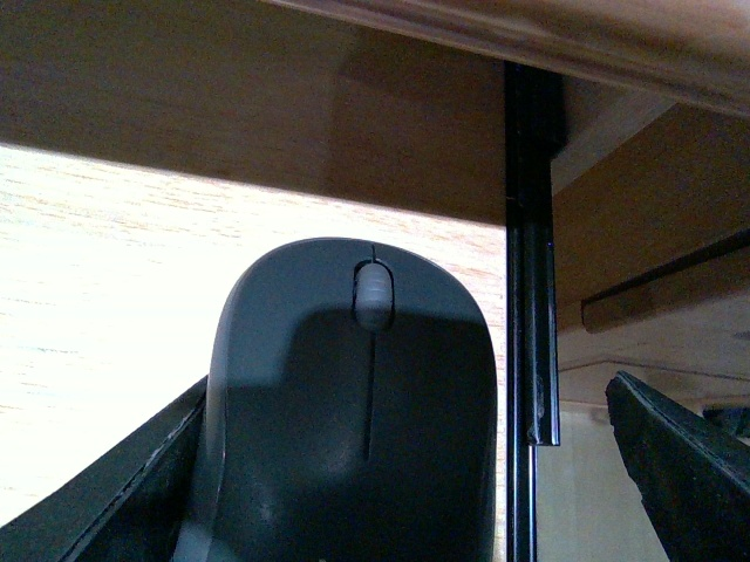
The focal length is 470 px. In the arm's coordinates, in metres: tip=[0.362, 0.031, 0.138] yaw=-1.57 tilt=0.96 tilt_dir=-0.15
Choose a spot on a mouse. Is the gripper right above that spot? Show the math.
Mouse: at (352, 433)
Going straight down, the gripper lands at: (412, 391)
Gap right in the picture ~ -0.015 m
Gap up in the picture ~ -0.011 m
Picture right, in the arm's axes = (cos(yaw), sin(yaw)) = (cos(-1.57), sin(-1.57)) = (0.001, -1.000)
Picture up, in the arm's axes = (-sin(yaw), cos(yaw)) = (1.000, 0.001)
Move = gap right * picture right + gap up * picture up = -0.015 * (0.001, -1.000) + (-0.011) * (1.000, 0.001) = (-0.011, 0.015) m
Target = tip + move = (0.362, 0.031) + (-0.011, 0.015) = (0.351, 0.046) m
Length of the move = sqrt((-0.011)**2 + 0.015**2) = 0.019 m
Lined up (within 0.02 m)? 0.019 < 0.02, so yes
